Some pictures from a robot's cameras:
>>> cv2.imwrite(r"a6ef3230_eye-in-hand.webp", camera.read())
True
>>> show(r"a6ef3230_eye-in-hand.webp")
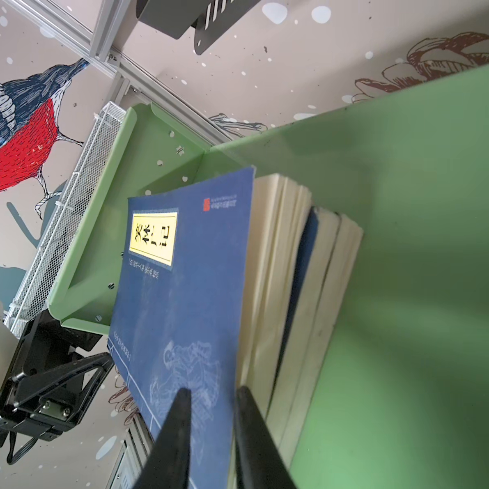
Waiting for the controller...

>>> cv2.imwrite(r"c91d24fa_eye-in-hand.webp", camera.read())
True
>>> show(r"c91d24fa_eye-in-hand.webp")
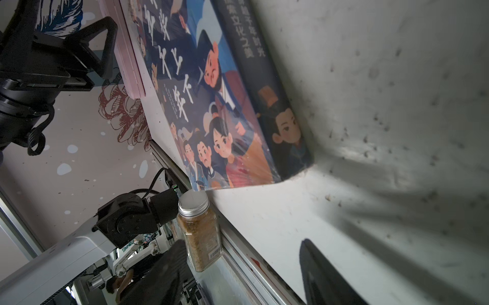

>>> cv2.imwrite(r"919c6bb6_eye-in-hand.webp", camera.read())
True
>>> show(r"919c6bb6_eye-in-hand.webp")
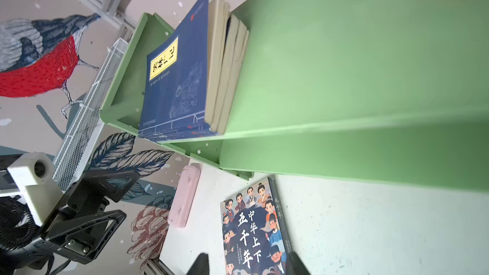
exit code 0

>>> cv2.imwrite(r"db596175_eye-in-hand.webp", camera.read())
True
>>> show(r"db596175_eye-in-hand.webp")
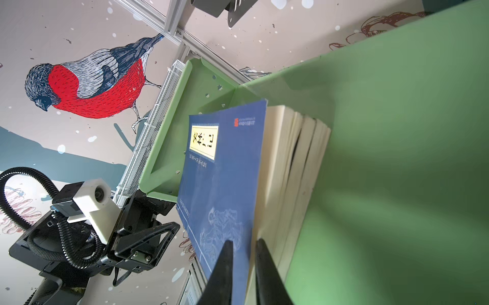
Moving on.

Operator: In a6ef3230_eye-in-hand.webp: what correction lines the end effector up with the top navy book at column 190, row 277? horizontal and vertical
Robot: Left by 0.9 centimeters, up by 0.9 centimeters.
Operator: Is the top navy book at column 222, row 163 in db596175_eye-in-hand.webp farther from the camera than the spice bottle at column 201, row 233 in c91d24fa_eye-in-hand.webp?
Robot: No.
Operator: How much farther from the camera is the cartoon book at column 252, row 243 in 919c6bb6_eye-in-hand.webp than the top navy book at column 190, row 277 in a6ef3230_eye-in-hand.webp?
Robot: 28.3 centimeters.
